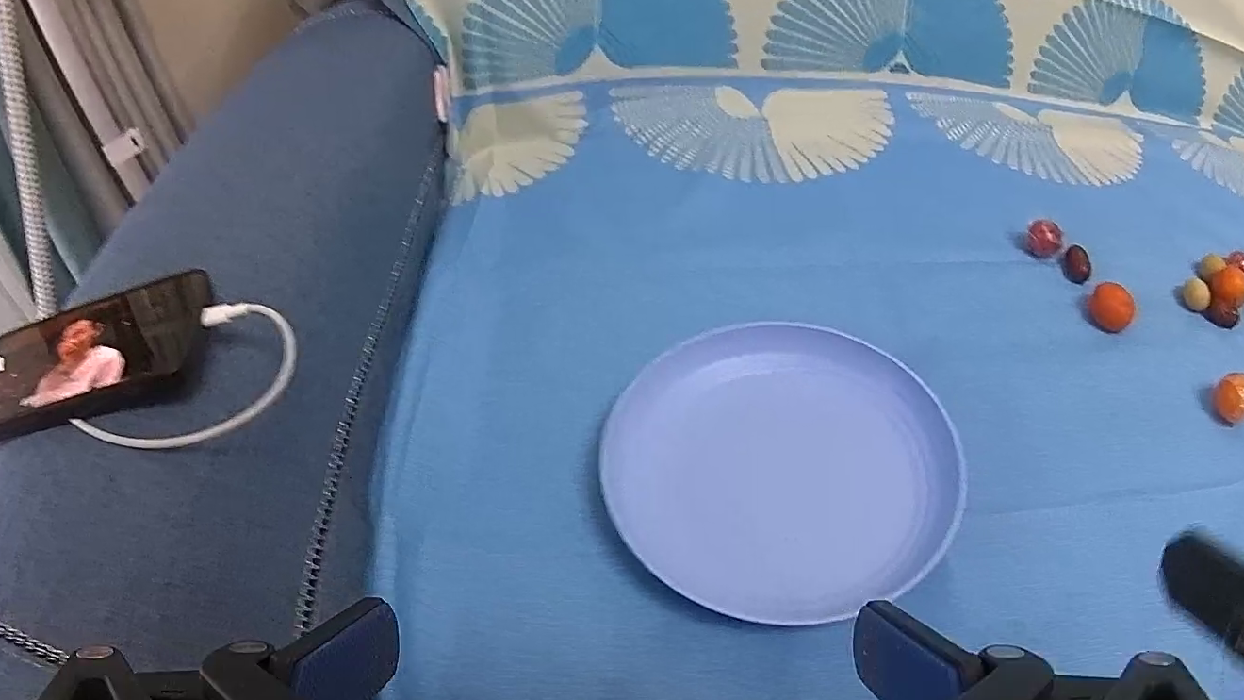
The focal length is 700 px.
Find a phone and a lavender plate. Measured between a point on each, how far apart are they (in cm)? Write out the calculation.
Phone: pixel (88, 356), depth ≈ 26.2 cm
Lavender plate: pixel (785, 551), depth ≈ 36.0 cm
Difference across the image ≈ 35.8 cm
Depth difference = 36.0 - 26.2 = 9.8 cm
Straight-line distance = sqrt(difference across the image^2 + depth difference^2) = sqrt(35.8^2 + 9.8^2) = 37.1 cm
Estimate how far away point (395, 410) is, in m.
0.425
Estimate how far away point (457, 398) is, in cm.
44.1
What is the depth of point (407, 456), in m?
0.407
